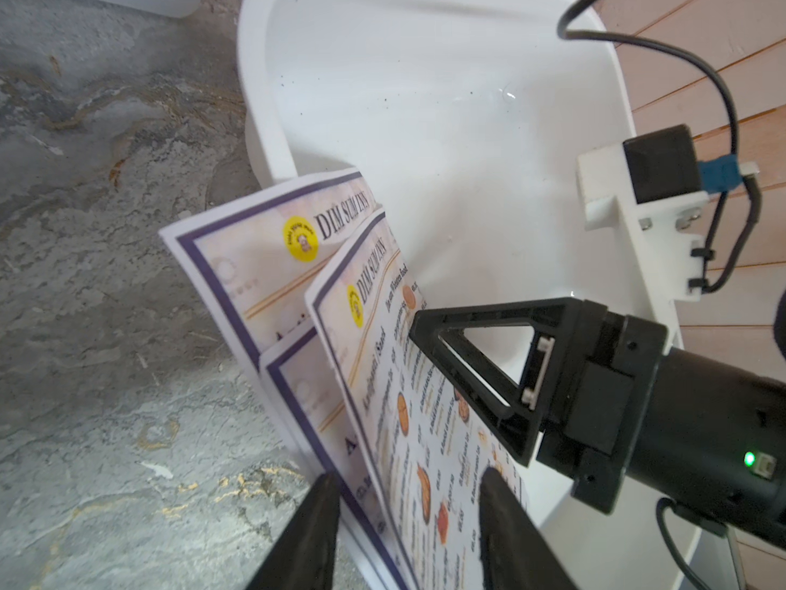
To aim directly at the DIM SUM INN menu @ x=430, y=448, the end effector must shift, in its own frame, down.
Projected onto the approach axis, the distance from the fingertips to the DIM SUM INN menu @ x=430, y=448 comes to 4cm.
